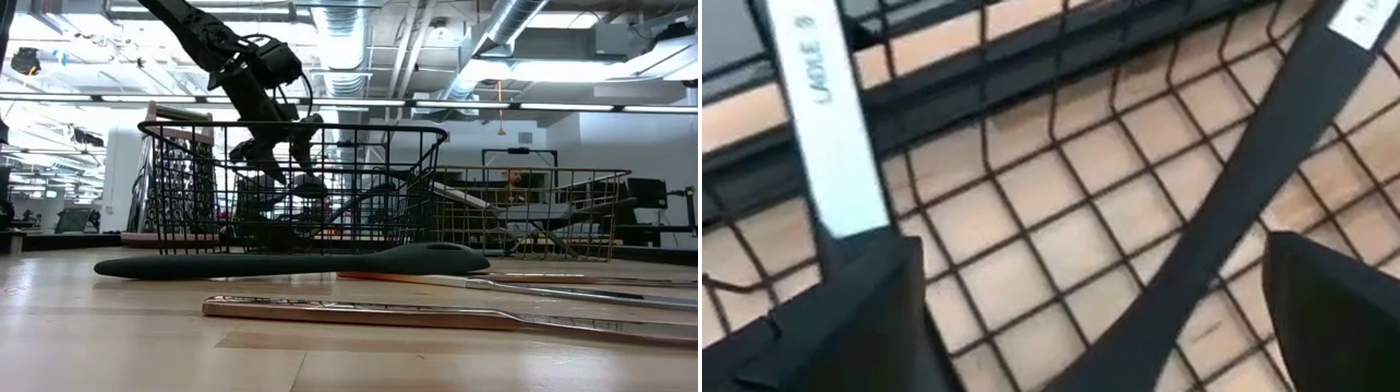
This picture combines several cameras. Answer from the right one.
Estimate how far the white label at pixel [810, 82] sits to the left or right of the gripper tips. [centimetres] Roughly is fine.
Left 6 cm
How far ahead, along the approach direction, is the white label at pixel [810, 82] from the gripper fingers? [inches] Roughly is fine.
About 1 in
